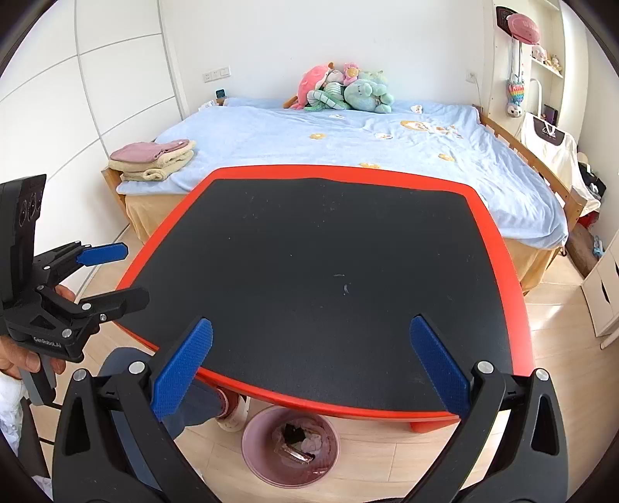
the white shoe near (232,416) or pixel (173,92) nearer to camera The white shoe near (232,416)
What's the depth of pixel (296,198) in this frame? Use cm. 49.0 cm
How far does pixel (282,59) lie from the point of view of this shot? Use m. 1.233 m
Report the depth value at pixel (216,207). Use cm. 50.2 cm
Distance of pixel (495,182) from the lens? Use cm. 59.5 cm
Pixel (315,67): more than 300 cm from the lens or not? No
